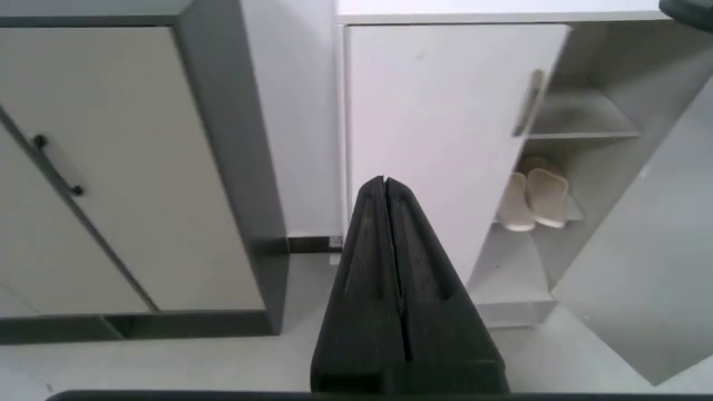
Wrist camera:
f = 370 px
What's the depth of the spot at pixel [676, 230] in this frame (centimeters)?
57.8 cm.
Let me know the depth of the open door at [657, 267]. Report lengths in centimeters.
62.2 cm.
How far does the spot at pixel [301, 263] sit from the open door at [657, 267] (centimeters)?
81.7 cm.
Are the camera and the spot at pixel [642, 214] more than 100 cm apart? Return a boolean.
False
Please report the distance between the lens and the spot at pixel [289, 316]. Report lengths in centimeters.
96.7 cm.
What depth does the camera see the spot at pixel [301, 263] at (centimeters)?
107.1 cm.
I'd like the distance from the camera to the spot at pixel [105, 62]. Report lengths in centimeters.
42.0 cm.
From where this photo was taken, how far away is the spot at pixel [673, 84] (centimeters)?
53.9 cm.
